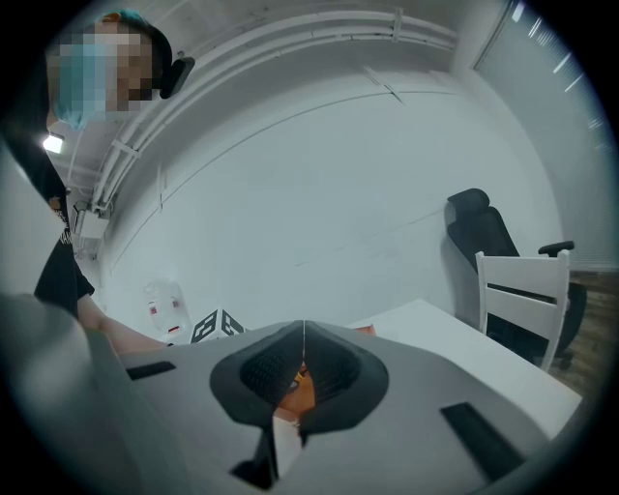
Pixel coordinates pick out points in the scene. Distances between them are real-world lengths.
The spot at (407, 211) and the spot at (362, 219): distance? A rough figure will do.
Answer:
29 cm.
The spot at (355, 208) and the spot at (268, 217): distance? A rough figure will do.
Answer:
53 cm.
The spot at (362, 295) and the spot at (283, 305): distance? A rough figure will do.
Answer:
47 cm.
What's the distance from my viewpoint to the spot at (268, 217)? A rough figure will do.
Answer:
90 cm.
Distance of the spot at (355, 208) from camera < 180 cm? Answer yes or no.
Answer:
Yes.
